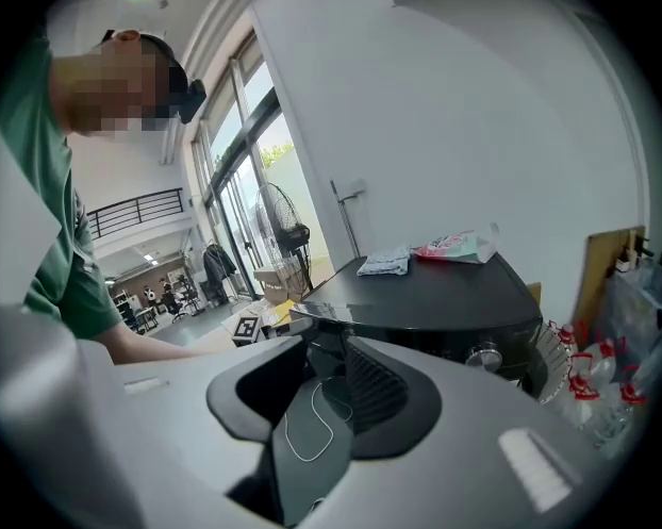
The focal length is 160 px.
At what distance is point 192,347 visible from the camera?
1.942m

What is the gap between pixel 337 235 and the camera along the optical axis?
1.120 metres

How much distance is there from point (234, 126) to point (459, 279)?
3134 mm

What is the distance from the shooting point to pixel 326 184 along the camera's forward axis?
102.7 cm

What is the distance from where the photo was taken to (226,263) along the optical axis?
9.629 feet

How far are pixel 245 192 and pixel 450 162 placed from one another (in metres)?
2.522

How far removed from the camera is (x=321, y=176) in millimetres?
1017

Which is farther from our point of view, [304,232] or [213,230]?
[213,230]

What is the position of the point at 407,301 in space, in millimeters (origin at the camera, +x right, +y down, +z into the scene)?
(160, 79, 320)

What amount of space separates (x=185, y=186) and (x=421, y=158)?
5149mm

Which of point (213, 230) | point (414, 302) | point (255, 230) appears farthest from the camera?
point (213, 230)

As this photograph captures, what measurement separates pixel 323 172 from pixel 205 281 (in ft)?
14.116

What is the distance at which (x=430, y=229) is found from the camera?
2.585ft

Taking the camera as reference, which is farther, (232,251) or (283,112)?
(232,251)

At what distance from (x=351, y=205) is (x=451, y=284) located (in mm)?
814

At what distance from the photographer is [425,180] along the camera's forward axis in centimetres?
70.6

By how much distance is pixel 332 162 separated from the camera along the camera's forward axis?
0.936 metres

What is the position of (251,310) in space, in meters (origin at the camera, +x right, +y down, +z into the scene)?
(-0.856, 0.504, 1.610)

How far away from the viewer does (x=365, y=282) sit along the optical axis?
0.493 meters

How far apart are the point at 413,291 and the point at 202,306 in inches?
218.85

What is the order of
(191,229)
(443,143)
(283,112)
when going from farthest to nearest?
(191,229), (283,112), (443,143)

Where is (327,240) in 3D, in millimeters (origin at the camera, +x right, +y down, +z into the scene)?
(-28, -183, 1185)
